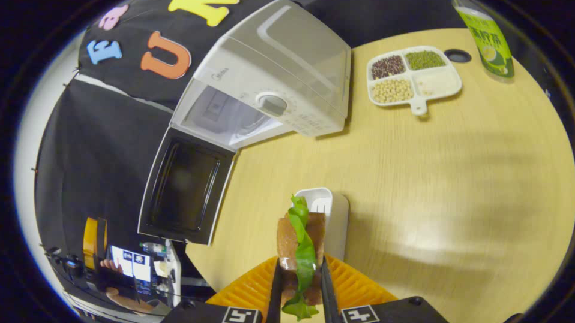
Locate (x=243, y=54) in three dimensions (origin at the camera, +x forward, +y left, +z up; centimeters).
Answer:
(18.5, 5.1, 14.2)

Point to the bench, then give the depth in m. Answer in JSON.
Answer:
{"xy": [448, 202], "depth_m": 0.140}

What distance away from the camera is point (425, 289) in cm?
10.9

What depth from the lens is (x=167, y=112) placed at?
1008 mm

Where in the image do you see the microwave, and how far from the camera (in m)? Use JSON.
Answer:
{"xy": [274, 82], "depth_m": 0.216}

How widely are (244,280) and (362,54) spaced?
48.7 centimetres

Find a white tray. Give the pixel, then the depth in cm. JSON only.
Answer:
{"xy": [331, 214], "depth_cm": 20.0}

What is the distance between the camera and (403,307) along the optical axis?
0.150 feet

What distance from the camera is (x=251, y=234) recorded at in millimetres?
386

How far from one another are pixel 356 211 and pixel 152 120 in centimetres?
132.2

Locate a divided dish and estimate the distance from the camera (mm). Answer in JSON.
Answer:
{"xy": [412, 76], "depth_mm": 221}

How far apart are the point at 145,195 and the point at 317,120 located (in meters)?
0.525

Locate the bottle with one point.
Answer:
[487, 40]

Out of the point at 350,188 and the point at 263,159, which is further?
the point at 263,159

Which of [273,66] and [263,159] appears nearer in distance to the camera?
[273,66]

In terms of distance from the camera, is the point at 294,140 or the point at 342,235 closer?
the point at 342,235

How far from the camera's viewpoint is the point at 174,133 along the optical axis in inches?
19.84

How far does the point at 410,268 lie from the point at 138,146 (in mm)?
1417

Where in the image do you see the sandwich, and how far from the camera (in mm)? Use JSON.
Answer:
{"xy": [301, 250], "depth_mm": 116}

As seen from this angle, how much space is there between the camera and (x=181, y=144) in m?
0.520

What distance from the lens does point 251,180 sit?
477 millimetres

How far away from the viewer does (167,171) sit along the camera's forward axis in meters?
0.496

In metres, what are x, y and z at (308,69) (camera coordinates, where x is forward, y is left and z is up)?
(0.249, -0.028, 0.154)
